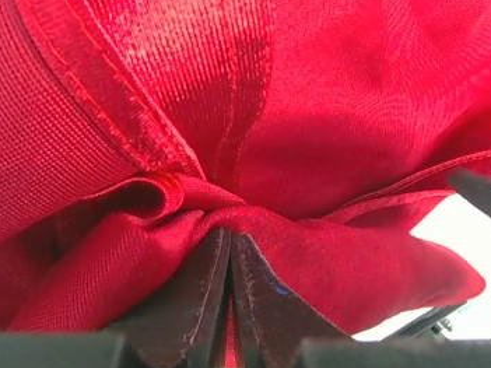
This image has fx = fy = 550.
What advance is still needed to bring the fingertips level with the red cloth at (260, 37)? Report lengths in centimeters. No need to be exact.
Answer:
1 centimeter
